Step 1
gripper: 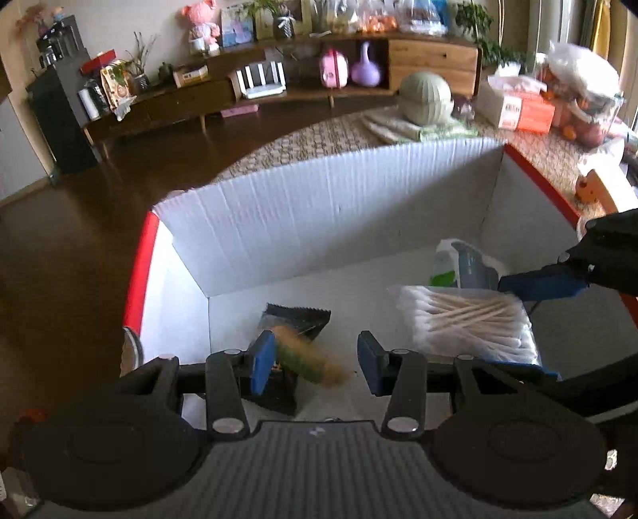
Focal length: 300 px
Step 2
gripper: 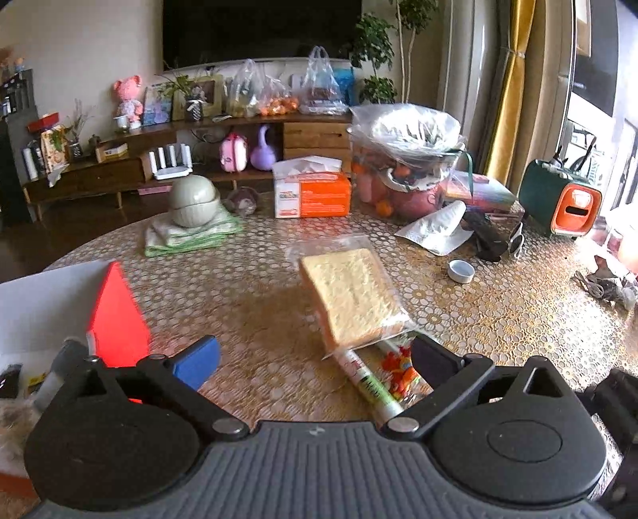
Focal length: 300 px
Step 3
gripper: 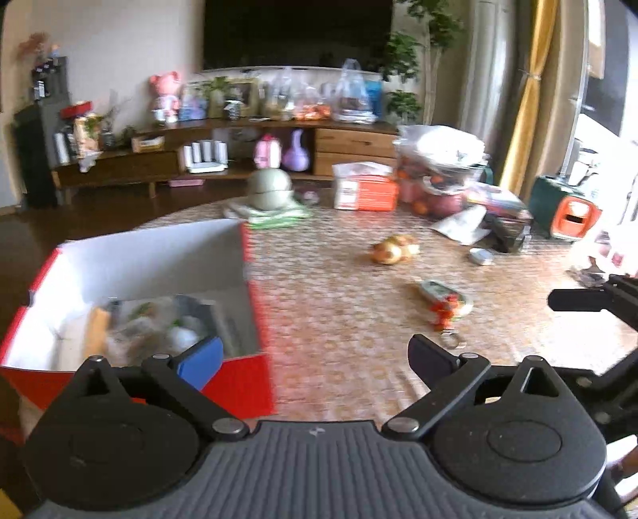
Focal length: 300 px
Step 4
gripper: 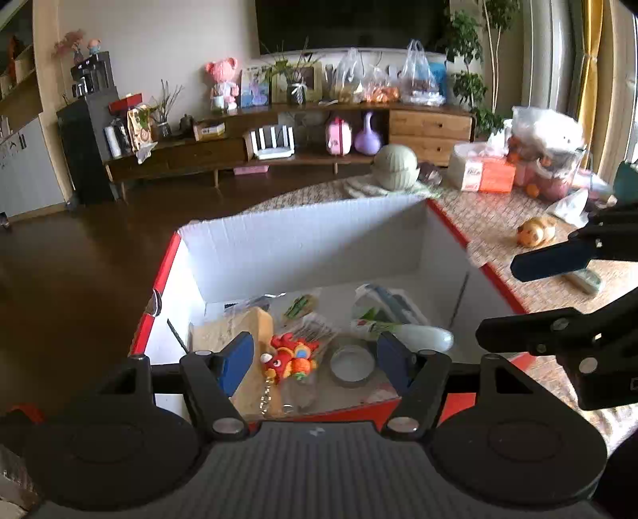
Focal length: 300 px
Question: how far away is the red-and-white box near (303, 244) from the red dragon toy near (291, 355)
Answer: About 13.9 centimetres

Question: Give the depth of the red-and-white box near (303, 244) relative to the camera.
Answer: About 32.2 centimetres

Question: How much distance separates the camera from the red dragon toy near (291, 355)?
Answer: About 21.6 centimetres

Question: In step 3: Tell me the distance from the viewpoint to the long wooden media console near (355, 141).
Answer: About 159.7 centimetres

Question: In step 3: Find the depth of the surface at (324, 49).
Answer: About 146.9 centimetres

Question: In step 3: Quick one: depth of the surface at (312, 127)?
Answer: About 155.7 centimetres

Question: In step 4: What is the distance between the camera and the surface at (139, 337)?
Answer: About 17.7 centimetres

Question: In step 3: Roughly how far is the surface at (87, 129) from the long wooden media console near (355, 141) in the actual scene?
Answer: About 190.3 centimetres

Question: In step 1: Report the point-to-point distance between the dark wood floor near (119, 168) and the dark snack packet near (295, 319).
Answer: About 203.0 centimetres

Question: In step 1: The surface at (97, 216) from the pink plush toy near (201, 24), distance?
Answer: About 126.8 centimetres

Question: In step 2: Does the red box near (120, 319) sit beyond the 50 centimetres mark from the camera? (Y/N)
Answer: N

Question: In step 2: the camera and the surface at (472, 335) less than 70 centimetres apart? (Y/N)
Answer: Y

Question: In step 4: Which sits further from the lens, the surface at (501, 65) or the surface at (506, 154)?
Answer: The surface at (501, 65)

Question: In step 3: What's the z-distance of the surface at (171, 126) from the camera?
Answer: About 159.6 centimetres

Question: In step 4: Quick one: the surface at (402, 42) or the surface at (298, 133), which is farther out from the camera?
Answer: The surface at (298, 133)

